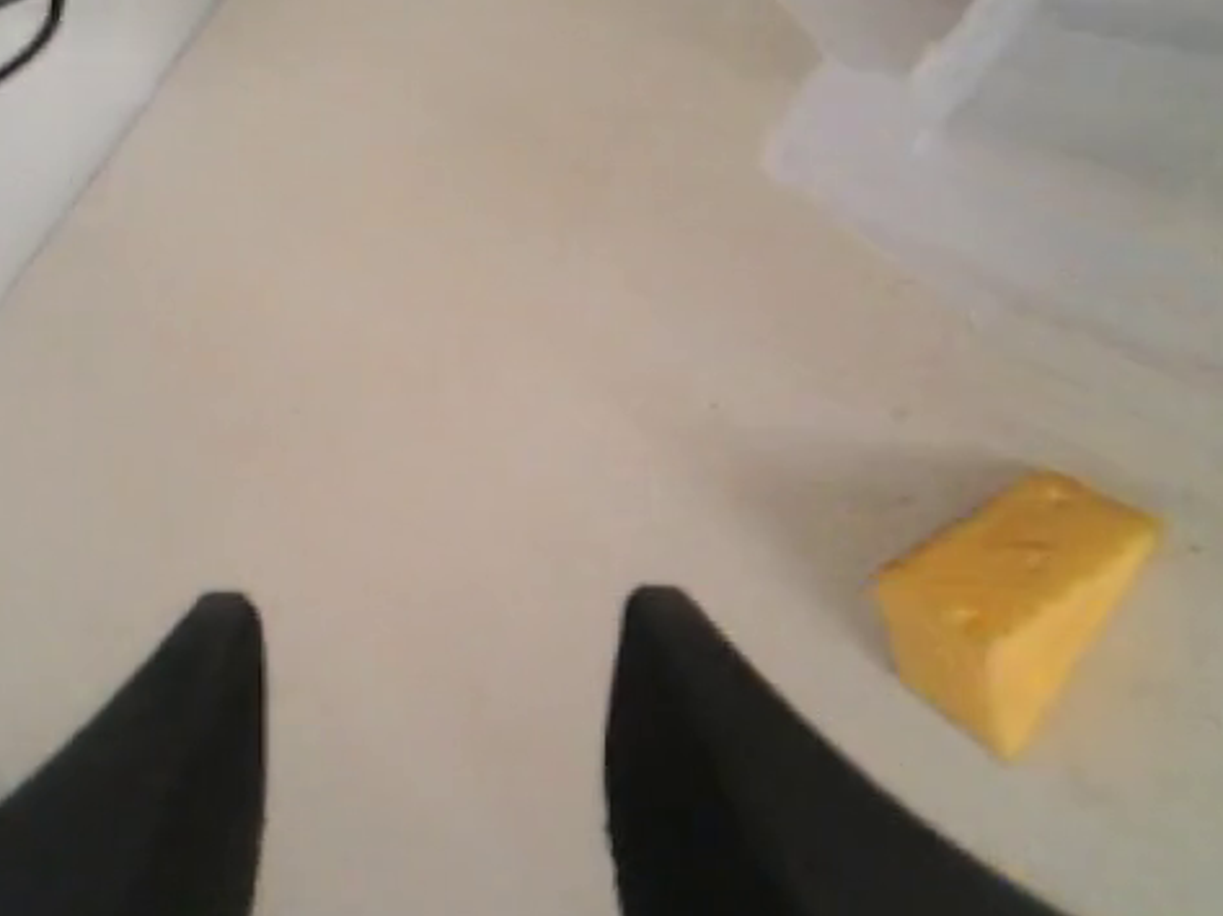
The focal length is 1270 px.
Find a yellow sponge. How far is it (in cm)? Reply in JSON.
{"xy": [1014, 599], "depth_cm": 30.1}
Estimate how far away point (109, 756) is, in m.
0.085
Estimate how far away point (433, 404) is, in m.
0.532
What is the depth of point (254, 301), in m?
0.672
